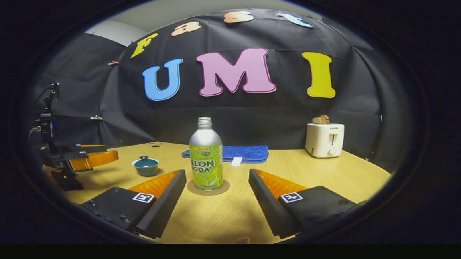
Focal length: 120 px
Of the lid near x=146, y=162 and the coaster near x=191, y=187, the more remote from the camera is the lid.
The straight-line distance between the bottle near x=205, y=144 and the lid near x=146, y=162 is 227 mm.
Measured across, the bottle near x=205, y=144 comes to 63 mm.
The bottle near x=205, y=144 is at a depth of 222 mm.
